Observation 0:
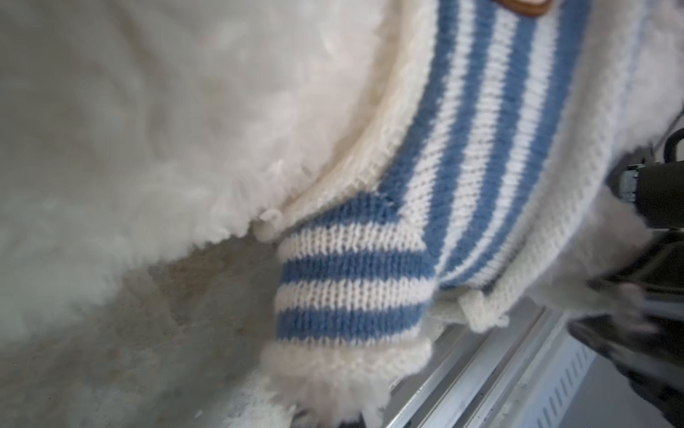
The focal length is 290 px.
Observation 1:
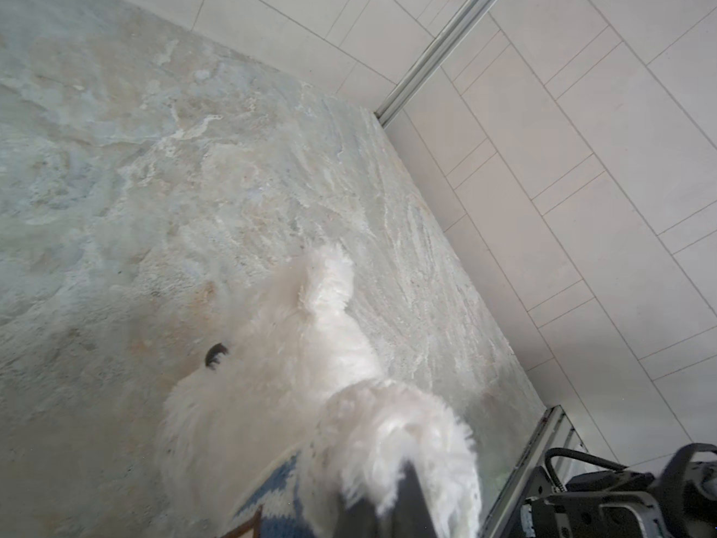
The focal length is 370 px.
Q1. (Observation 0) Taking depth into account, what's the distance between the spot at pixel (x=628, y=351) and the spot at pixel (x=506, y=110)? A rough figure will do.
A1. The distance is about 84 mm.

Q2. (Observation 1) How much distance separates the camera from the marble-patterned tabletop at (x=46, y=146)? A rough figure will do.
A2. Maybe 312 mm.

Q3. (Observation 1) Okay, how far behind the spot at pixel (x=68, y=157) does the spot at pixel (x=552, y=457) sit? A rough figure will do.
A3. 240 mm, approximately.

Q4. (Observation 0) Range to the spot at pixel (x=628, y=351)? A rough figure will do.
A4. 96 mm.

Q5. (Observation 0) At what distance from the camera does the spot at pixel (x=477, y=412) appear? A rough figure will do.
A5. Estimated at 194 mm.

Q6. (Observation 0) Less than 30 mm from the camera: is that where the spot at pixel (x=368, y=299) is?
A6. Nope

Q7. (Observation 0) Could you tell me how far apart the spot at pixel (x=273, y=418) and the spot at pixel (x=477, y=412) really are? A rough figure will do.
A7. Just about 146 mm.

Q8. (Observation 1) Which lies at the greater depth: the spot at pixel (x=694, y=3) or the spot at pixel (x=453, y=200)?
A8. My answer is the spot at pixel (x=453, y=200).

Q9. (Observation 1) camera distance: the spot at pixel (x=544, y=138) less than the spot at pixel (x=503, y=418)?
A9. Nope

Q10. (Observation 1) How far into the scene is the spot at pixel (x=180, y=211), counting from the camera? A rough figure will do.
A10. Somewhere near 363 mm.

